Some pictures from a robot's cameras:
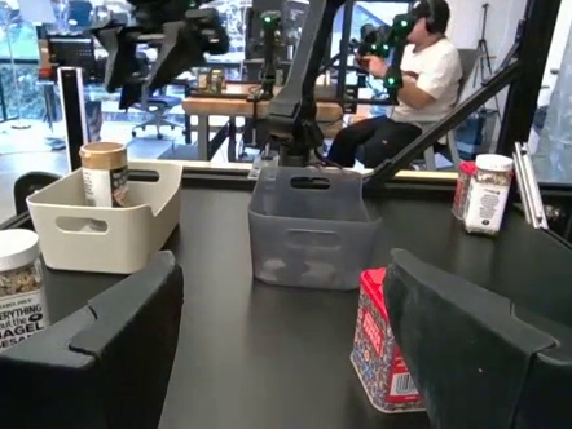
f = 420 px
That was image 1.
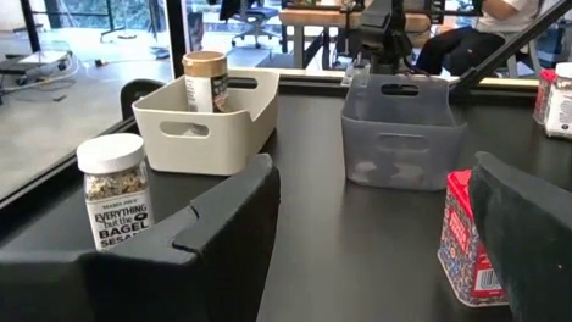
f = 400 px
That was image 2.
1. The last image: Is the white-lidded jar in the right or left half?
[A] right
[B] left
B
